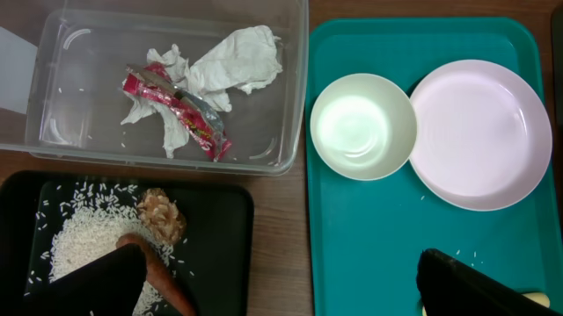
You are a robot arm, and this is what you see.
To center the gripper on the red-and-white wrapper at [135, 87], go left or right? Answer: Left
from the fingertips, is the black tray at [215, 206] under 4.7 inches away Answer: No
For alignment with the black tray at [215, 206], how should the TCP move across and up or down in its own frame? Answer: Left: 3.2 inches; down: 5.2 inches
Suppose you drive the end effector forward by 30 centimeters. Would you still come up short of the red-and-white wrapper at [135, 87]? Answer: No
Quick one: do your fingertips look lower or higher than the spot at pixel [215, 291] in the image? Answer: Higher
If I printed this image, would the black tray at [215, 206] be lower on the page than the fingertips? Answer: No
